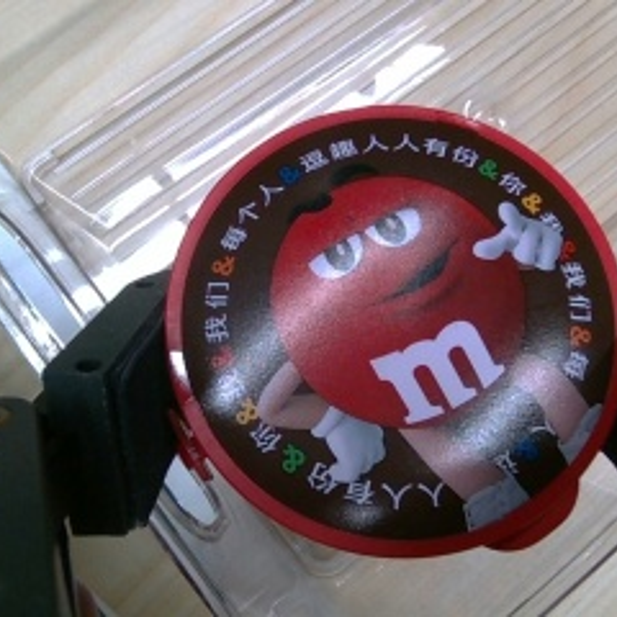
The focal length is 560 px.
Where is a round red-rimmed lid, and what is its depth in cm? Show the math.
Pixel: (399, 312)
Opposite edges: (398, 106), (398, 554)
Apparent size = 554 - 106 = 448 px
True size ≈ 6.8 cm
Depth = focal length · true size / apparent size = 560 · 6.8 / 448 = 8.5 cm
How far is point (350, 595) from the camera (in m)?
0.155
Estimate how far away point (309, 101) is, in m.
0.179
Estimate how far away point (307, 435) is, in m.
0.079
